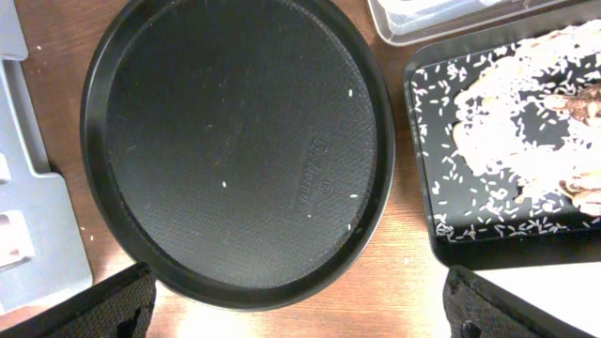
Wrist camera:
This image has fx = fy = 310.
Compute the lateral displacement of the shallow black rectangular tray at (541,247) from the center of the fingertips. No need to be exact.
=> Should be 20 cm right.
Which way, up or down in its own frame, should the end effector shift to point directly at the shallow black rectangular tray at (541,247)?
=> Shift down.
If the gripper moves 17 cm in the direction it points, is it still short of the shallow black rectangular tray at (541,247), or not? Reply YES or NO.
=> NO
